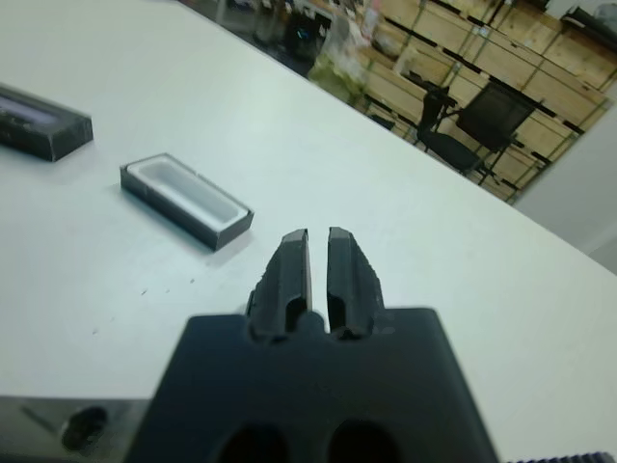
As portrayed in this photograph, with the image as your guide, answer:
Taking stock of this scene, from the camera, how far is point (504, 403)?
0.823ft

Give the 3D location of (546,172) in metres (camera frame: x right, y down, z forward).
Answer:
(1.871, -0.619, 2.333)

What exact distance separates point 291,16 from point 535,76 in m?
2.793

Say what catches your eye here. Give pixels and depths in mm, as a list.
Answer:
- white table (464, 250): 417 mm
- chair (481, 122): 2147 mm

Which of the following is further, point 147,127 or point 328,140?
point 328,140

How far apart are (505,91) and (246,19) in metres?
3.205

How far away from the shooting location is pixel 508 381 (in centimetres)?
27.1

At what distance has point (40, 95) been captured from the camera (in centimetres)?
29.6

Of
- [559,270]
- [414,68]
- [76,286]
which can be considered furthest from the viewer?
[414,68]

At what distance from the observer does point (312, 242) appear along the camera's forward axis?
0.300 m

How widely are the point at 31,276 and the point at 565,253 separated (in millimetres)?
785

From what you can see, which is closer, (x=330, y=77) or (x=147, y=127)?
(x=147, y=127)

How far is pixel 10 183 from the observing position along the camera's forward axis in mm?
210

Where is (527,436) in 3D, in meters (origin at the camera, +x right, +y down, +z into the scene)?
(0.176, 0.159, 0.236)

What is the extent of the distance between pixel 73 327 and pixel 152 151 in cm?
20.5

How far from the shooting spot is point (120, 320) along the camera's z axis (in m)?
0.176

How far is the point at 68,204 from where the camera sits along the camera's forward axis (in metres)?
0.218

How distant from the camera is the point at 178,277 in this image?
212 mm
